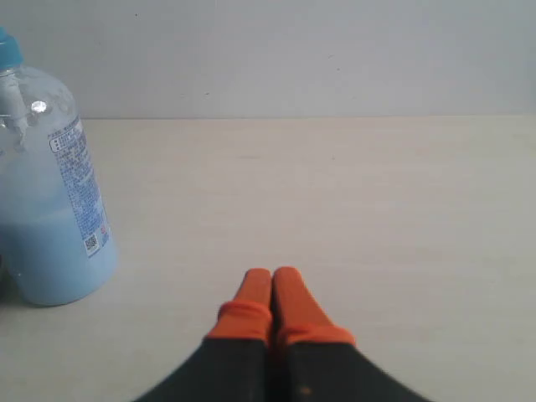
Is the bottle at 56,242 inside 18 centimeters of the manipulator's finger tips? No.
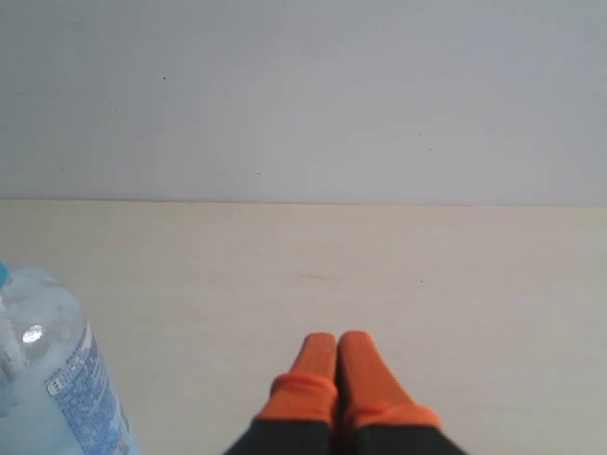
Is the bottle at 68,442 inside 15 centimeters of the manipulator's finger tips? No.
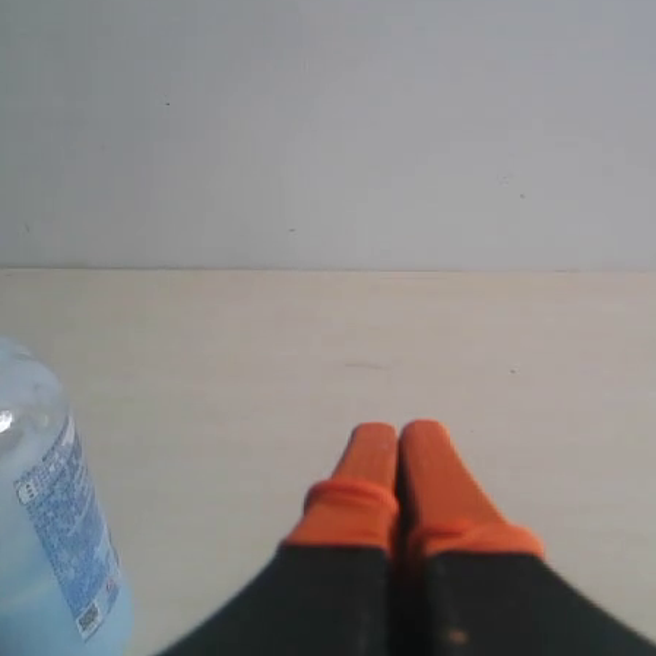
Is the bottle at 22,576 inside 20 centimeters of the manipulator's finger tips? No.
